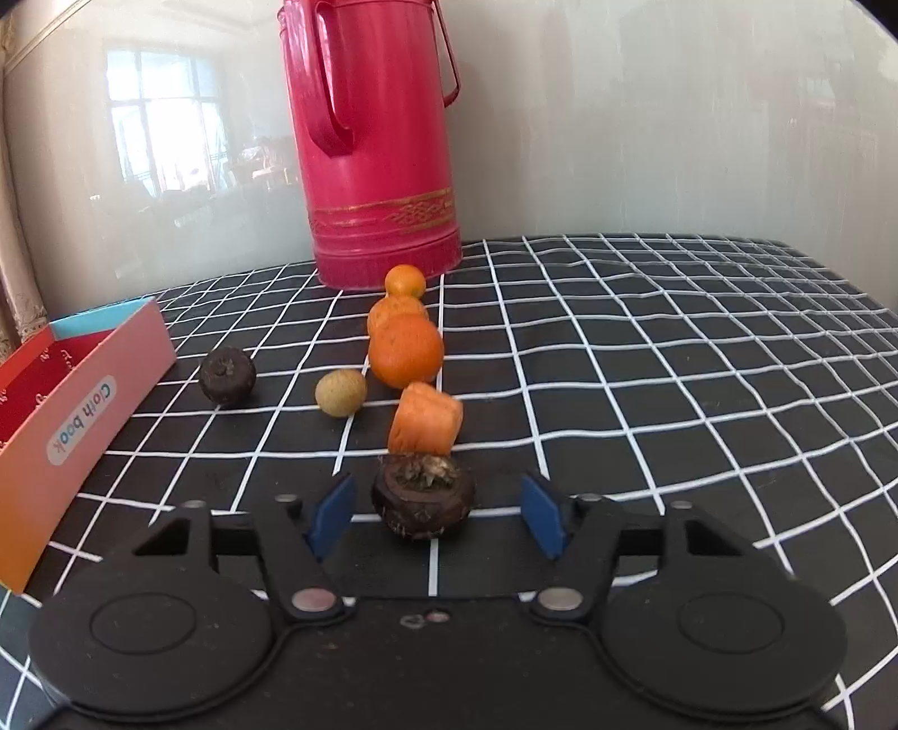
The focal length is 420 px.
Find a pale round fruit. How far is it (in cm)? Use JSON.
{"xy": [341, 393], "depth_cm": 20.3}
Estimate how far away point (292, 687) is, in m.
0.038
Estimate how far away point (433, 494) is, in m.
0.129
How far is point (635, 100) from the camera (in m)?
0.371
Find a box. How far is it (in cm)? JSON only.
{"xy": [85, 427], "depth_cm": 18.4}
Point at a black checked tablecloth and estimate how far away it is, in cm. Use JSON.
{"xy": [674, 365], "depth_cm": 22.0}
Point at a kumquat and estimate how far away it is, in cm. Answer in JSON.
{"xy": [404, 281], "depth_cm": 30.9}
